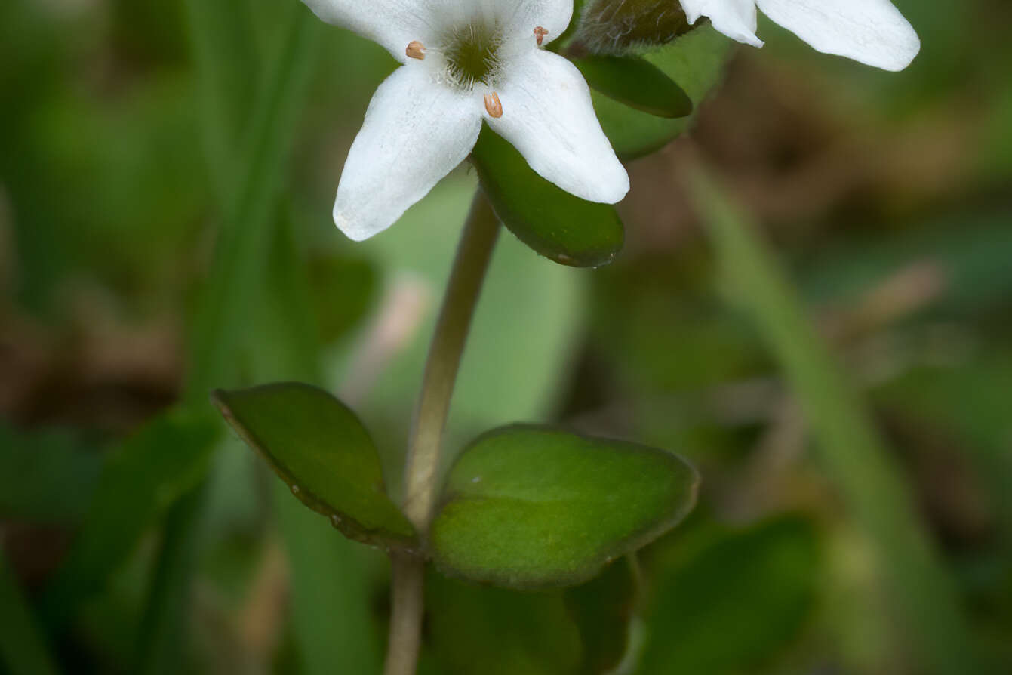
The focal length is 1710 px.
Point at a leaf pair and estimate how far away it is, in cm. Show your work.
Position in the image: (487, 491)
Endpoints: (231, 424), (671, 525)
Apparent span = √((671 − 231)² + (525 − 424)²) = 451 px
True span ≈ 1.2 cm
Depth = focal length × true span / apparent span = 1710 × 1.2 / 451 = 4.5 cm
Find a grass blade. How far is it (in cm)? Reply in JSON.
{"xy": [859, 470], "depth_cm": 6.7}
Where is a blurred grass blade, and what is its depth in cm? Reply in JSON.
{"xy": [281, 112], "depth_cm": 6.0}
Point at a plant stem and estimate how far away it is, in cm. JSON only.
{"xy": [421, 498], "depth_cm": 5.0}
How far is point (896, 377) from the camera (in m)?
0.09
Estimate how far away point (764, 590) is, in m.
0.07
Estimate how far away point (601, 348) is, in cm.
9.1
